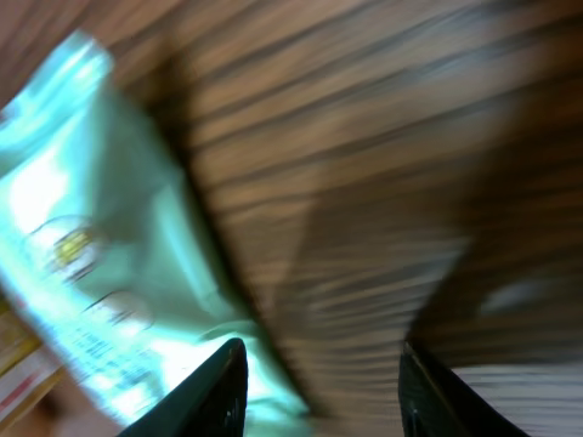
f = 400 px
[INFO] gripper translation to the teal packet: Left 60 millimeters, up 36 millimeters, forward 12 millimeters.
